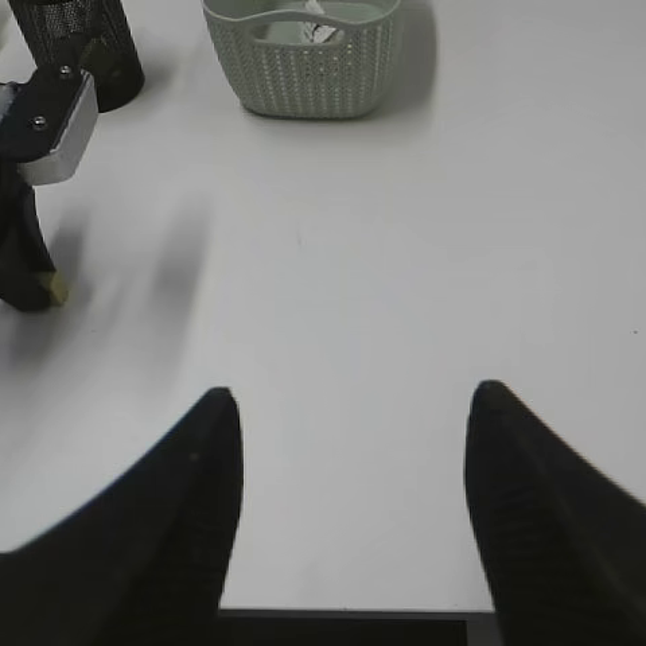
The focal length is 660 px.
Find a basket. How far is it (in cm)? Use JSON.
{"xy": [281, 74], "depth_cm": 48.6}
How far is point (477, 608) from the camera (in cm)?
30.5
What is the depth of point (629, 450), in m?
0.350
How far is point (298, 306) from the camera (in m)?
0.413
